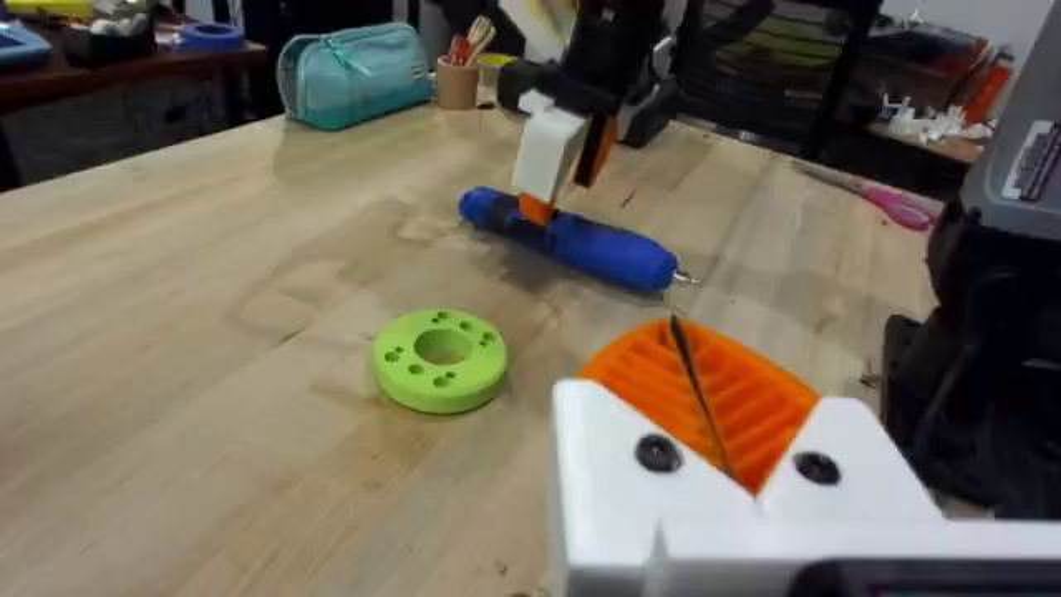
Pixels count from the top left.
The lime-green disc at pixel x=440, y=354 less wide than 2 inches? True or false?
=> False
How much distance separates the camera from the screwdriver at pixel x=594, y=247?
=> ~52.2 centimeters
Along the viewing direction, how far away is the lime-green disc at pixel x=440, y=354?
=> ~42.3 centimeters
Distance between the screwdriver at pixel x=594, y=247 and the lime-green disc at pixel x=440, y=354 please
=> ~17.6 centimeters
